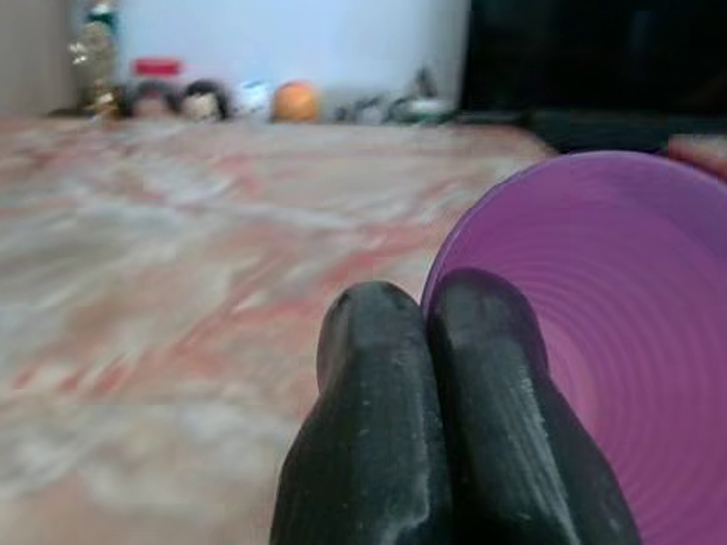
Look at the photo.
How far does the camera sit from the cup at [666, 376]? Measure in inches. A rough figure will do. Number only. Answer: 5
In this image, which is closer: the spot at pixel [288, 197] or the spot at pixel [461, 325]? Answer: spot at pixel [461, 325]
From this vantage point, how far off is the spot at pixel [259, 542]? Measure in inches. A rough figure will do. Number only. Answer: 9
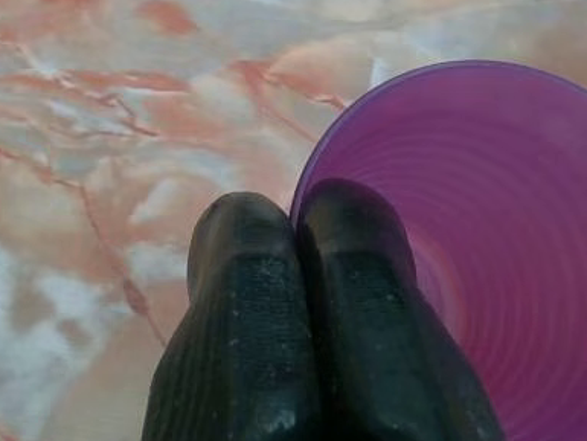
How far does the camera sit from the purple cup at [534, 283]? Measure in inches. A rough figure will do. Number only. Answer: 6
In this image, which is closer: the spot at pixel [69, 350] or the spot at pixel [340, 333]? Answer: spot at pixel [340, 333]
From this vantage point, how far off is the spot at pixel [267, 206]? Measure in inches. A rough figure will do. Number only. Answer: 4
